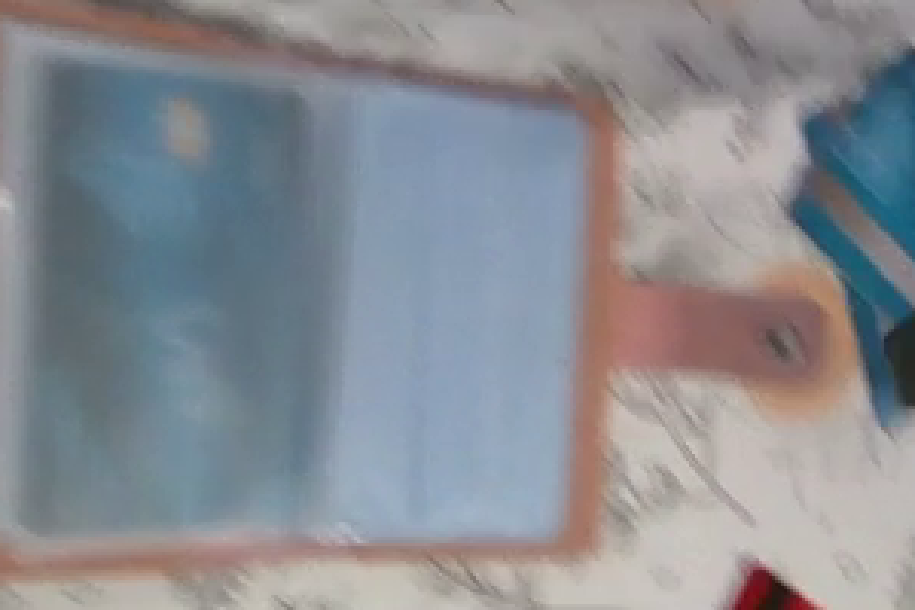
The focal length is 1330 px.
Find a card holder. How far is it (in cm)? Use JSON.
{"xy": [266, 318], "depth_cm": 26.1}
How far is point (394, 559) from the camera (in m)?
0.285
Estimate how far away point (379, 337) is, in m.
0.272
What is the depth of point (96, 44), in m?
0.250
